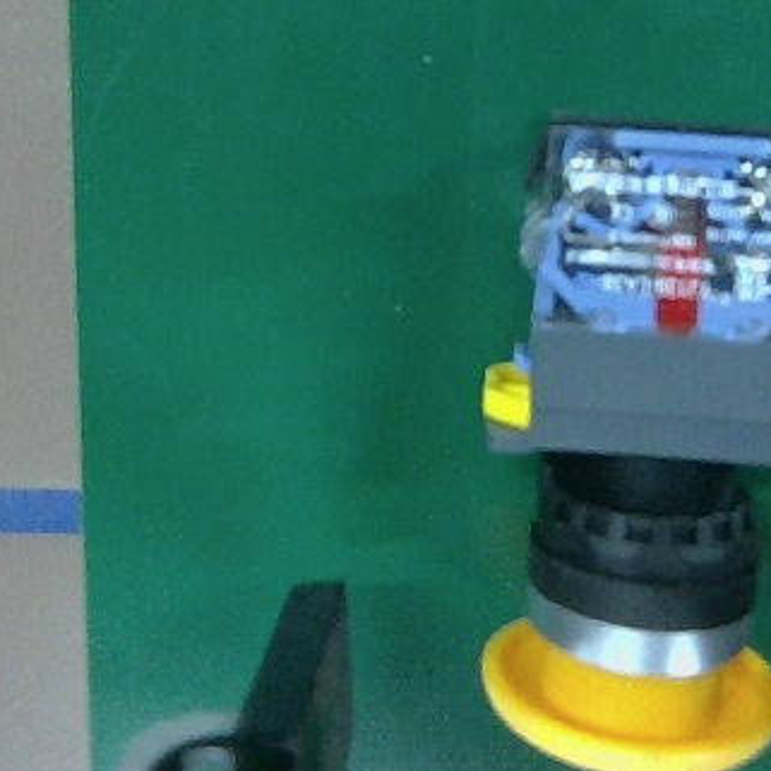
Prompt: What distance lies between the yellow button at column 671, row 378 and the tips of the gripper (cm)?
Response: Around 4.8 cm.

